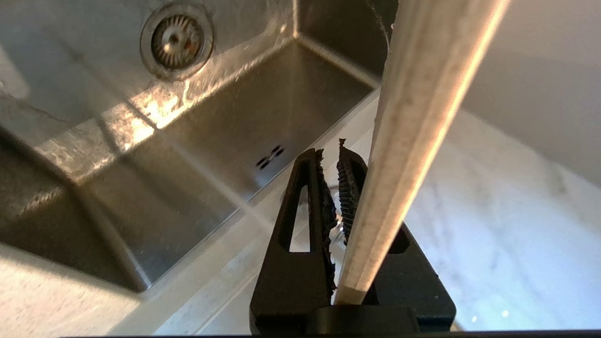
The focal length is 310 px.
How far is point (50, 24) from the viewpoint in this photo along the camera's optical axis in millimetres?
314

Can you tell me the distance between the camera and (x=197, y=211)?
0.430 metres

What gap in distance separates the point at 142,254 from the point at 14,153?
188 mm

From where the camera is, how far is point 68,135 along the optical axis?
39.2cm

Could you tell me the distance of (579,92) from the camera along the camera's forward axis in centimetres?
49.6

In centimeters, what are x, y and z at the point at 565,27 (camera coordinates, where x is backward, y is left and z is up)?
(-46.3, -40.5, 21.6)

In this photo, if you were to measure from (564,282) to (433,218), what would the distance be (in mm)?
212

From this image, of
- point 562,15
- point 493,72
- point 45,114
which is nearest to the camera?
point 45,114

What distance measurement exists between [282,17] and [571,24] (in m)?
0.457

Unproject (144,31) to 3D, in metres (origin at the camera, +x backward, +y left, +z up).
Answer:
(-0.392, 0.202, 0.178)

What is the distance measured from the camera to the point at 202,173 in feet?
1.510

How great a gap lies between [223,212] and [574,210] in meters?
0.603

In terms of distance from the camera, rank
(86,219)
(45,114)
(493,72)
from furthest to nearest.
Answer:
1. (493,72)
2. (86,219)
3. (45,114)

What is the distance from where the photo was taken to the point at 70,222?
0.401 m

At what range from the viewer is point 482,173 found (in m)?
0.580

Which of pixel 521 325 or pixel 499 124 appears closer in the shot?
pixel 521 325

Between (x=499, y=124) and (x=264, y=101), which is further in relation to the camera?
(x=499, y=124)

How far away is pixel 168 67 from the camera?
44.9 cm

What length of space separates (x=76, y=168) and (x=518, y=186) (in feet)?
2.410

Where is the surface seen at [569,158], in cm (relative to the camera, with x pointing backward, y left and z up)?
(-56.6, -50.3, 2.0)

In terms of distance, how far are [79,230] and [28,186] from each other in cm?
8.2

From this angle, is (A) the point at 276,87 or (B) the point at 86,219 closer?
(B) the point at 86,219

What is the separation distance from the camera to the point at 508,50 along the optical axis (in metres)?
0.535
